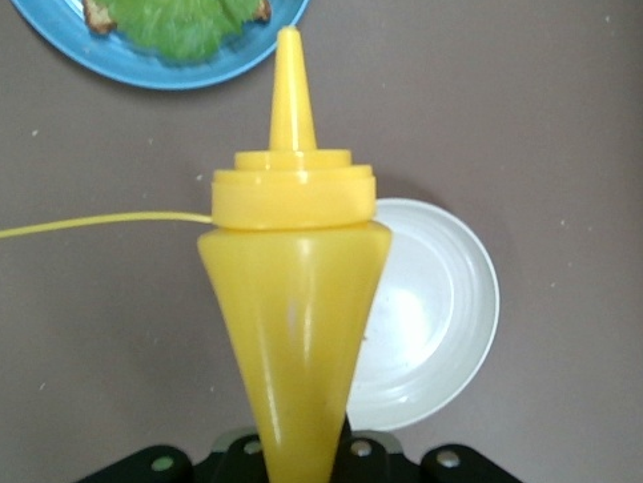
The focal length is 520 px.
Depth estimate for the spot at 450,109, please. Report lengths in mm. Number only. 399
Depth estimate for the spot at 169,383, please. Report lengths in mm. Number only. 417
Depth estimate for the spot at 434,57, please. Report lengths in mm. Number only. 386
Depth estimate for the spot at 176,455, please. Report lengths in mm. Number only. 119
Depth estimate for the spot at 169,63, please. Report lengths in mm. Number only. 338
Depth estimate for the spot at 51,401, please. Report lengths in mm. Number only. 404
